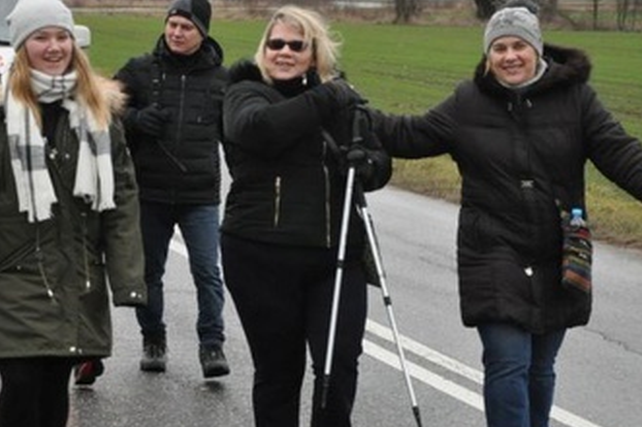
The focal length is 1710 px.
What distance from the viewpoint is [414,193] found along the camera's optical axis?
706 inches

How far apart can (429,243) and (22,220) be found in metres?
8.19

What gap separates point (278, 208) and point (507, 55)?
99 cm

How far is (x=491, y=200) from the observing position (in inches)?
244

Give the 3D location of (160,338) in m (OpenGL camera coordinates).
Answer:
(-0.81, -0.63, -8.68)

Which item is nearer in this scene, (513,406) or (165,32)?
(513,406)

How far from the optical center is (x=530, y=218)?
6.12 meters

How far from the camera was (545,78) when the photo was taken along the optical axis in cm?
620

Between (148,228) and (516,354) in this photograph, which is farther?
(148,228)

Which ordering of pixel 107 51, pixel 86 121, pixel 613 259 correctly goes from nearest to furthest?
pixel 86 121 < pixel 613 259 < pixel 107 51

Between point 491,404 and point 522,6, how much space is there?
1482mm

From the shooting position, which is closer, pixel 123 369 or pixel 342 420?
pixel 342 420

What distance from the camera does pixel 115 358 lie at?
8977 millimetres

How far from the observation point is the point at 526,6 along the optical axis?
6397 millimetres

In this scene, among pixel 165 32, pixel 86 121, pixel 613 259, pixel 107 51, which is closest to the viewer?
pixel 86 121

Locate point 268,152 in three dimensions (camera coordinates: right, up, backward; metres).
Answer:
(-0.18, 0.22, -6.04)

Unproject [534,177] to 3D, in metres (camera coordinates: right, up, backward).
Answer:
(0.77, 0.13, -6.14)

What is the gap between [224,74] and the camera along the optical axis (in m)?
8.51

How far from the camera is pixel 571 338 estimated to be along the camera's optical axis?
9671mm

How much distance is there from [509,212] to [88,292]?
5.00ft

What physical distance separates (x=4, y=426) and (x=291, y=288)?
111 centimetres

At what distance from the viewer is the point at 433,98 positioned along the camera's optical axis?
3463 centimetres

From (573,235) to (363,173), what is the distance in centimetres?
78
